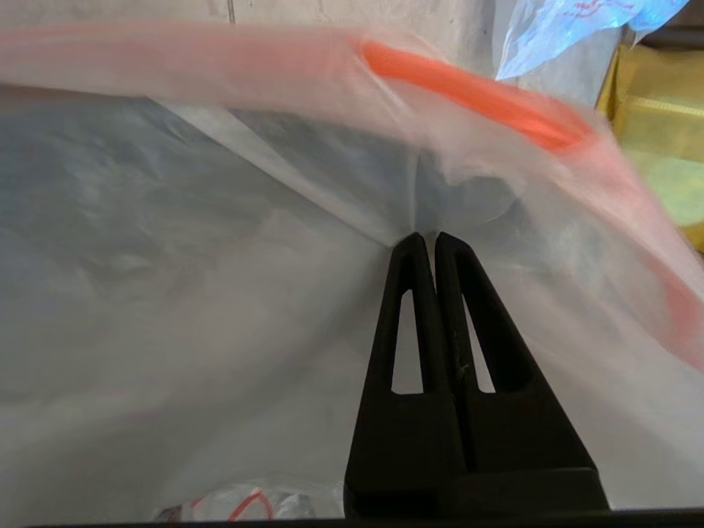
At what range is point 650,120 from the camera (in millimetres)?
499

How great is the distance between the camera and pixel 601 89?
0.544 meters

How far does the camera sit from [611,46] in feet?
1.706

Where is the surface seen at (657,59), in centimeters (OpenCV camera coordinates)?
(33.2, -22.3, 49.1)

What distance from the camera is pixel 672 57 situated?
482 mm

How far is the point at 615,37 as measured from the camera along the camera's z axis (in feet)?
1.691

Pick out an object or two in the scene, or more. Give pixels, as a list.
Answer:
- new bag (143, 279)

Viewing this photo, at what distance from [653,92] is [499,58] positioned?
21.9 cm

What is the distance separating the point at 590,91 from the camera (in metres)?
0.537

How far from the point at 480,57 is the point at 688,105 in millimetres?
240

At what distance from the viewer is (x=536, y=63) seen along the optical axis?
0.408m

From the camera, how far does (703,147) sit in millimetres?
473

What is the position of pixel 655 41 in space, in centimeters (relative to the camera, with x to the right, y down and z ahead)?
(33.8, -24.8, 50.3)

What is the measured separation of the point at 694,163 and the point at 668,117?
2.28 inches
